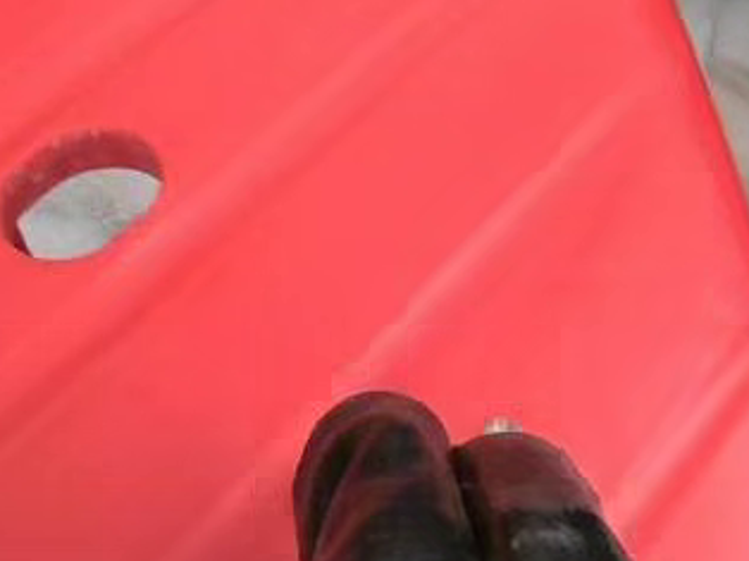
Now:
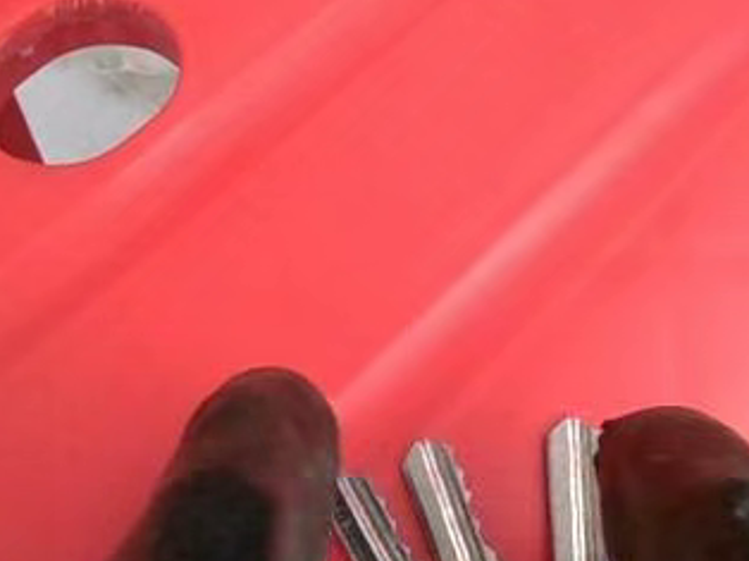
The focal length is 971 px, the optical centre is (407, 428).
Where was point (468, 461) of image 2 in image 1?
moved
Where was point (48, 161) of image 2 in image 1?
[60, 257]
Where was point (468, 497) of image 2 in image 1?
moved
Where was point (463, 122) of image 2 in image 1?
[387, 194]
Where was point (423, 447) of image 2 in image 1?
moved
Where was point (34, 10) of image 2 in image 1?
[44, 145]
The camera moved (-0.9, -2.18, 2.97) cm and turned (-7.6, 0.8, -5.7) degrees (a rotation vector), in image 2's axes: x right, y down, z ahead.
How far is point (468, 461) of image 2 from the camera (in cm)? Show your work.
In image 1: it moved, so can't triangulate
Estimated depth ≈ 12.8 cm
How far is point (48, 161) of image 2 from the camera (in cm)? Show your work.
In image 1: (60, 257)
Lens distortion: small
With the camera's turn undone = (60, 257) rotated by (7.6, -0.8, 5.7) degrees = (58, 83)
Shift in y = 83 − 161 = -78 px
Pixels from centre = 83 − 428 = -345 px
Depth = (focal length × move down − pixels from centre × move ahead) / shift = (971 × (-2.18) − (-345) × 2.97) / (-78) = (-2116.78 − (-1024.65)) / (-78) = -1092.13 / (-78) = 14.0 cm
